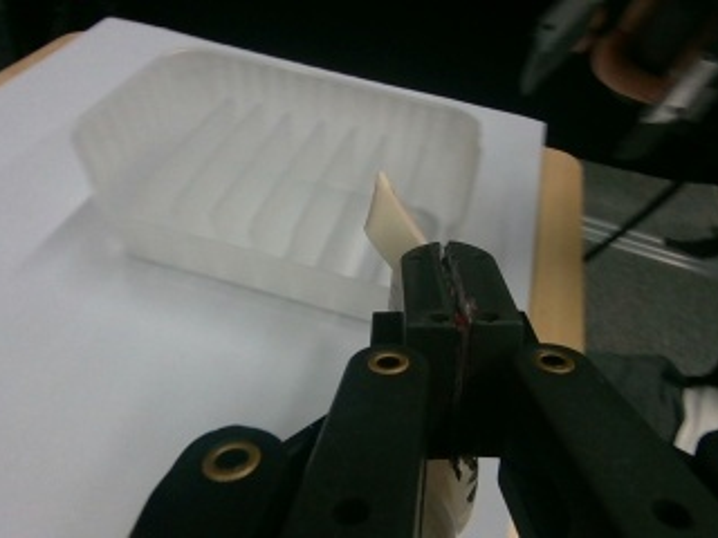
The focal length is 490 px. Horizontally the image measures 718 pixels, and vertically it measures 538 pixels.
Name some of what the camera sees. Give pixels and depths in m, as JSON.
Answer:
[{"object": "tray", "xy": [259, 169], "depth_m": 0.325}]

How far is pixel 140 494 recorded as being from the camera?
0.250m

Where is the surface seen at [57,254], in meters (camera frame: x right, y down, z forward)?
(-0.203, -0.010, 0.342)

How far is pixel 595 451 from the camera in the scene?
1.97 inches

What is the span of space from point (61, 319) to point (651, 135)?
0.329m

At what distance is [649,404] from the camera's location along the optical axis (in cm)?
37.8

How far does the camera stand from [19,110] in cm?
43.8

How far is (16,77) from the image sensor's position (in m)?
0.471

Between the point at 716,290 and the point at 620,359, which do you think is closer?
the point at 620,359

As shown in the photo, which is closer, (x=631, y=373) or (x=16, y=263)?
(x=16, y=263)

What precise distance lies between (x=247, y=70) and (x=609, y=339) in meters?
0.983

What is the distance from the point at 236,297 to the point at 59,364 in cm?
10.5

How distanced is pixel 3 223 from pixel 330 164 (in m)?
0.232

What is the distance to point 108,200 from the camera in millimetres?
309

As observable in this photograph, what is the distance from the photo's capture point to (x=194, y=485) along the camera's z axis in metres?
0.052

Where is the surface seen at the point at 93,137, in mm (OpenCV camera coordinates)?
(-160, -80, 305)

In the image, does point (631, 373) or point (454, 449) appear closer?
point (454, 449)

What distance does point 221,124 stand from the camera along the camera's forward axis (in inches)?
14.13
